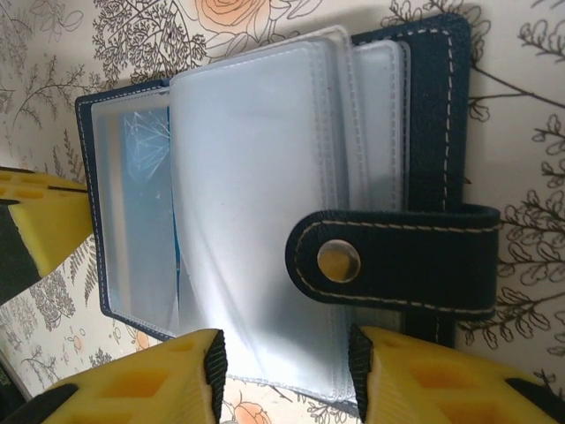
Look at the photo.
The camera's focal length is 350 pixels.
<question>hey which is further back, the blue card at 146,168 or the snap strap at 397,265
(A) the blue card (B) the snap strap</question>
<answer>(A) the blue card</answer>
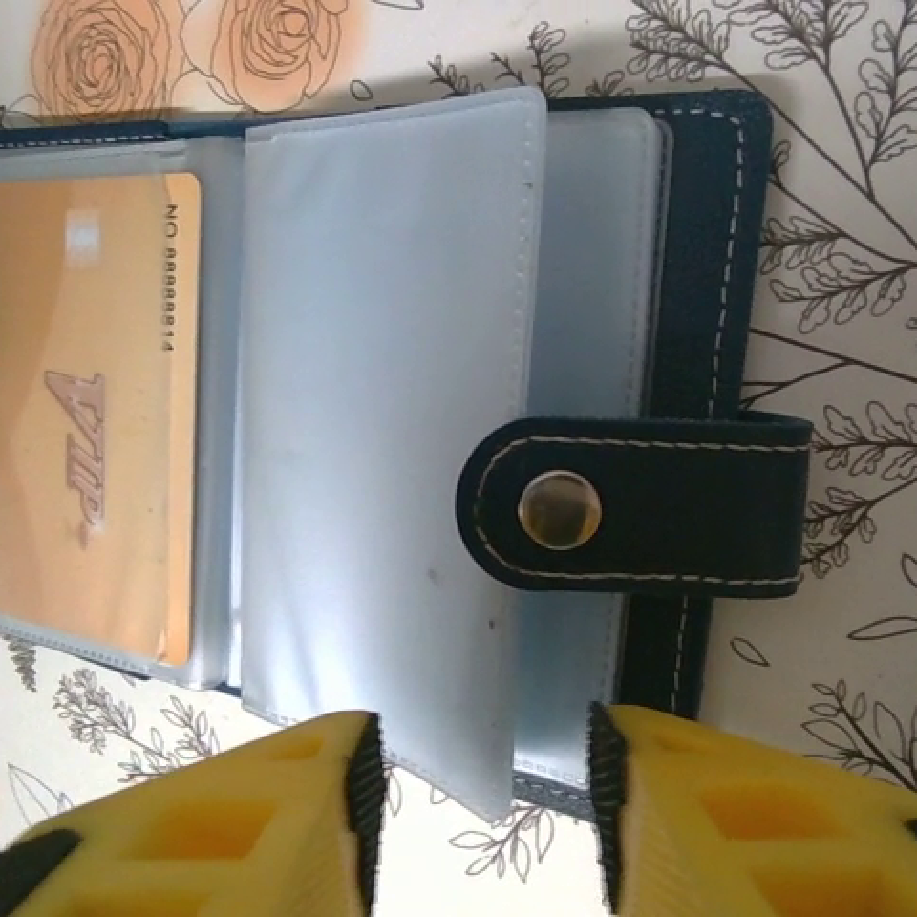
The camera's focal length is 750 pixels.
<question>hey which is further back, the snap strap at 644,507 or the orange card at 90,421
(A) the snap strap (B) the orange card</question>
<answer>(B) the orange card</answer>
